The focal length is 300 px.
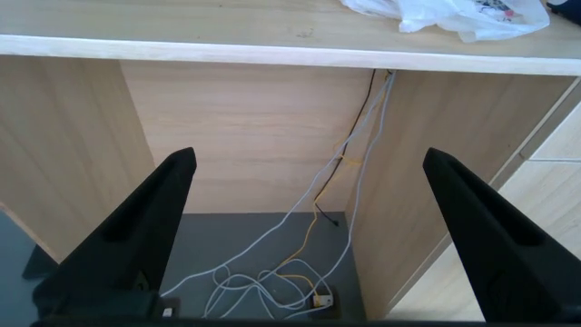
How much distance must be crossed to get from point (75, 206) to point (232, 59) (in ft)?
1.91

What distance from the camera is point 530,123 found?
418 millimetres

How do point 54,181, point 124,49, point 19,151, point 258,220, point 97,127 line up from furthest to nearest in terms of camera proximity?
point 258,220 → point 97,127 → point 54,181 → point 19,151 → point 124,49

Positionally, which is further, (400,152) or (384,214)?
(384,214)

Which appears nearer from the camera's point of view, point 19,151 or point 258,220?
point 19,151

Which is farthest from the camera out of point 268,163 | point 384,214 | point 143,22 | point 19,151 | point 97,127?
point 268,163

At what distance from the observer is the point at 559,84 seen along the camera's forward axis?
14.87 inches

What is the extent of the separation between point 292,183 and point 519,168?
0.80 m

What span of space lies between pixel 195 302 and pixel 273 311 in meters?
0.28

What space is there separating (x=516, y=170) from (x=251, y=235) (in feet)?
3.13

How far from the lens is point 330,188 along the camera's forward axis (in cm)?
120.3

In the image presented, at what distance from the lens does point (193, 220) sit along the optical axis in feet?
4.09

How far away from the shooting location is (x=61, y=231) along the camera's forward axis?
0.61 meters

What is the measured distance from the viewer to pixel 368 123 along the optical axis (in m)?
0.96

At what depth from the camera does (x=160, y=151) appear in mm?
1016

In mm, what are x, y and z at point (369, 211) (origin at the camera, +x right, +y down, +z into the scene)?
(275, 134, 1030)

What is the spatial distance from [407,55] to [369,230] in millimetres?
825

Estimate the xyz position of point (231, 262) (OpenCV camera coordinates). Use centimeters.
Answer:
(-22.2, 34.8, 114.6)

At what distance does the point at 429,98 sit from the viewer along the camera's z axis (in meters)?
0.67

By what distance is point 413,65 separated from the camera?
292 millimetres

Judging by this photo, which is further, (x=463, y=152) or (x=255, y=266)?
(x=255, y=266)

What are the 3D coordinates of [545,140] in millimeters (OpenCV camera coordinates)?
(351, -45, 403)

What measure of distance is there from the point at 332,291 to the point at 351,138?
0.57m
